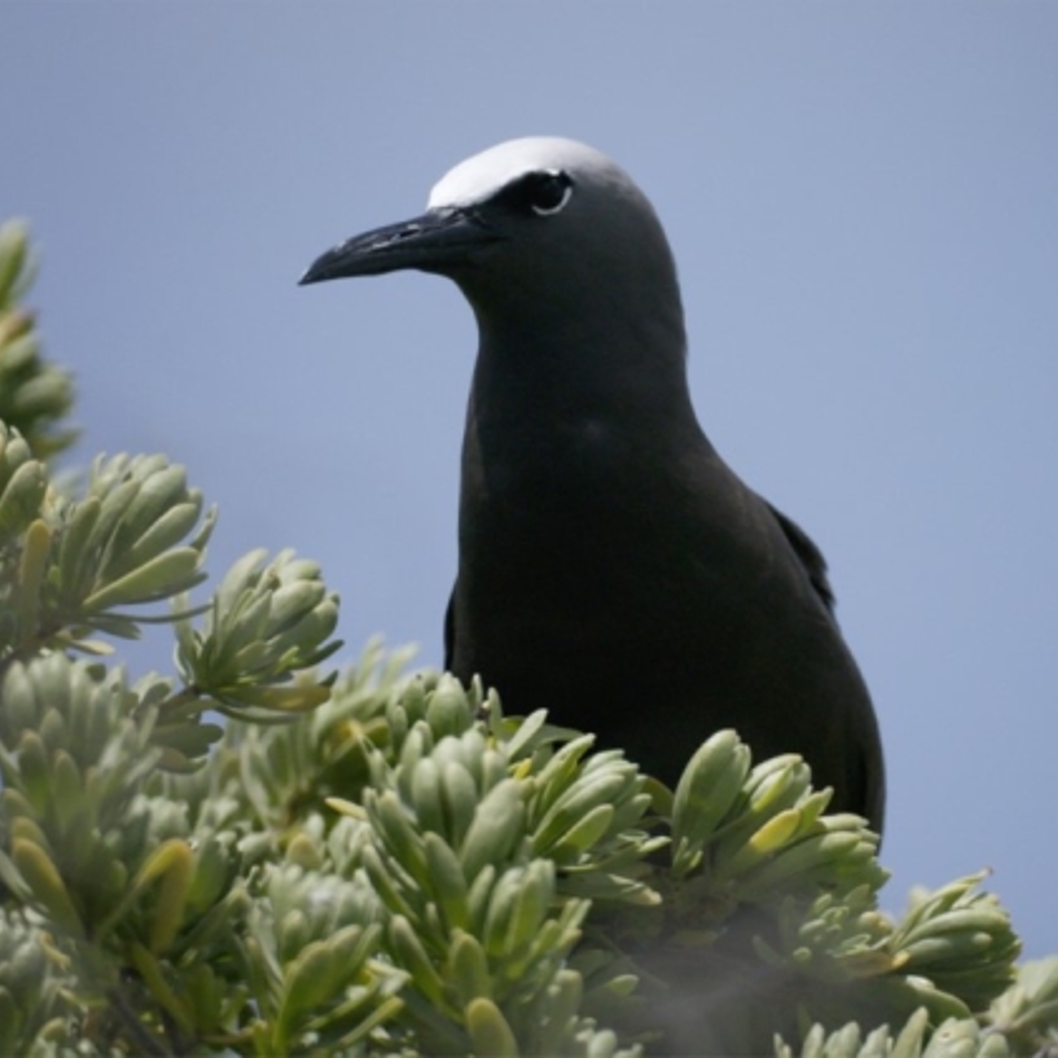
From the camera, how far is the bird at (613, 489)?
67.8 centimeters

